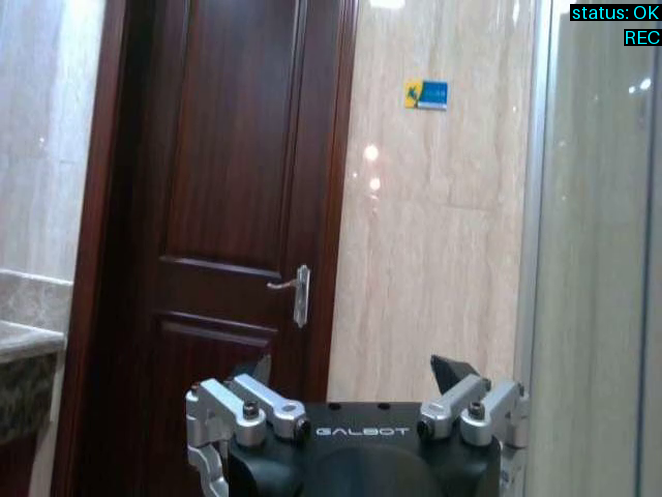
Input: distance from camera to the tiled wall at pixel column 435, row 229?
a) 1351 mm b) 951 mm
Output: b)
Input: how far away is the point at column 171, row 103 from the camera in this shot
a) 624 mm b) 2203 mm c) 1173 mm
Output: c)
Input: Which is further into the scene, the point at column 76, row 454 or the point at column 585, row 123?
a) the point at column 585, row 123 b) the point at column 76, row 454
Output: b)
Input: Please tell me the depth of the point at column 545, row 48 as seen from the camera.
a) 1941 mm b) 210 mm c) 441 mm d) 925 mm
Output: d)
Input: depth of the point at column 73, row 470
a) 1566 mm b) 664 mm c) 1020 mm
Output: c)
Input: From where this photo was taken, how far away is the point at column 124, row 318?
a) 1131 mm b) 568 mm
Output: a)
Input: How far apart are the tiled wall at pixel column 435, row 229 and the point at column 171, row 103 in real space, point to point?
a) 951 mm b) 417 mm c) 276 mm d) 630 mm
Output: a)
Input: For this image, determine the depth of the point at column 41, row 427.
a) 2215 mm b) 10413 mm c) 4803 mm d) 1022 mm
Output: d)
